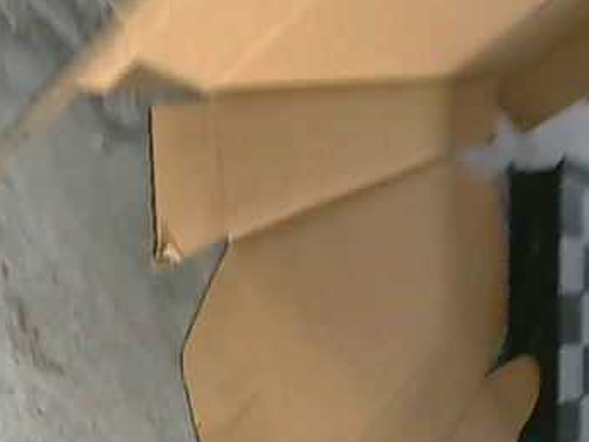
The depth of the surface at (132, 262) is 10.8 inches.
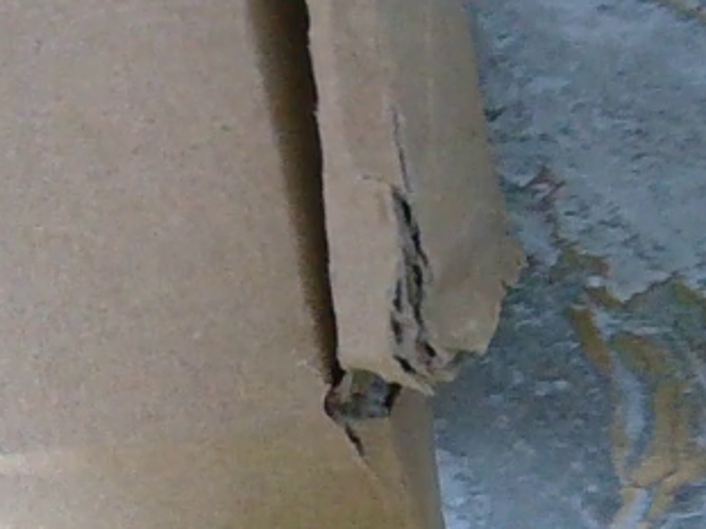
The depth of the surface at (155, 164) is 3.3 inches.
